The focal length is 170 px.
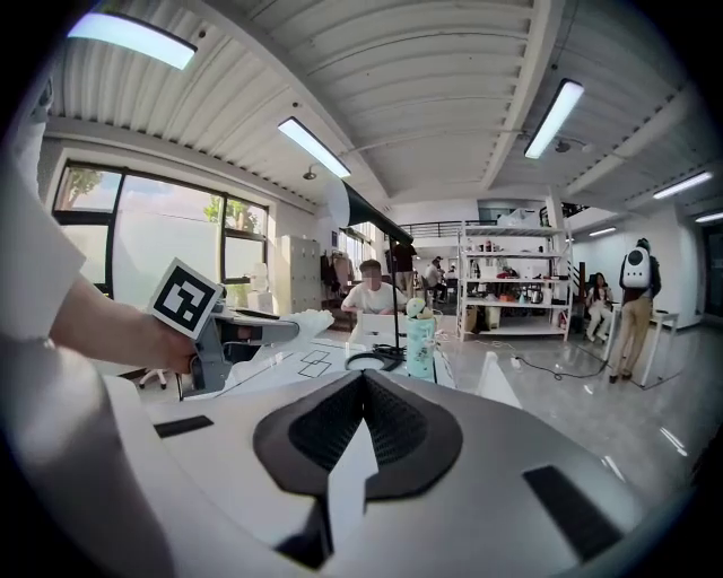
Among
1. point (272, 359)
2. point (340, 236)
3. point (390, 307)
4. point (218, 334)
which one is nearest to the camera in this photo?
point (218, 334)

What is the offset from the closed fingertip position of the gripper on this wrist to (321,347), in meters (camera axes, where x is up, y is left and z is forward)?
(-0.194, 0.173, 0.561)

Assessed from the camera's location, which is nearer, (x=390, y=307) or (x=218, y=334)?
(x=218, y=334)

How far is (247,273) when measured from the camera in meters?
2.821

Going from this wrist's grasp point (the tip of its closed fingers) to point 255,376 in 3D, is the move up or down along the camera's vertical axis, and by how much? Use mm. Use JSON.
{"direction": "down", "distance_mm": 215}

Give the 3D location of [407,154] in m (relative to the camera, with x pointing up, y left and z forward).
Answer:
(1.993, -0.627, 2.134)

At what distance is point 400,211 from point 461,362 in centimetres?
511.8

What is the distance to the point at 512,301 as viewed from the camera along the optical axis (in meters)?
2.291

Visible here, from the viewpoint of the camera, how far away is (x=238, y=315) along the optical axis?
190mm

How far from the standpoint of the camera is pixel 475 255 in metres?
2.438

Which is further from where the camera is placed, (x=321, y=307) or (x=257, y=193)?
(x=321, y=307)

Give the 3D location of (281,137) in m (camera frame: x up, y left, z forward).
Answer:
(1.920, 1.065, 1.629)

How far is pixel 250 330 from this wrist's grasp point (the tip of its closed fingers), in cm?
16.0

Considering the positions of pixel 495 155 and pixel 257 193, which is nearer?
pixel 495 155

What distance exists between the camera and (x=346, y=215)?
1.441 ft

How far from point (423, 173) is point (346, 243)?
321.0 centimetres

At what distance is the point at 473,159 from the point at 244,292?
4.529 meters

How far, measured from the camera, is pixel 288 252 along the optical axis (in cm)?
288.9

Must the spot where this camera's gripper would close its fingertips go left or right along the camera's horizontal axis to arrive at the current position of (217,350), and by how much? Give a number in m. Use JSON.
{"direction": "left", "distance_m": 0.162}

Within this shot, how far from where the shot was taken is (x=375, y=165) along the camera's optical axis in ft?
8.055

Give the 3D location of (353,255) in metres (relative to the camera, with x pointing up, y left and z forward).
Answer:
(1.026, 0.397, 5.472)

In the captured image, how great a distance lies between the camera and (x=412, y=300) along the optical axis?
1.446 feet

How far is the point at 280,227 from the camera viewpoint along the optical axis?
3139 millimetres

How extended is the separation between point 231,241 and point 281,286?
48.10 inches

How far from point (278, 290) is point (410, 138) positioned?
3.187m

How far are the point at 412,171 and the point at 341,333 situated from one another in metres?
3.223

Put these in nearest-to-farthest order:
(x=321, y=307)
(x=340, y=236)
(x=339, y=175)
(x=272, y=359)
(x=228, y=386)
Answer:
1. (x=228, y=386)
2. (x=272, y=359)
3. (x=339, y=175)
4. (x=321, y=307)
5. (x=340, y=236)
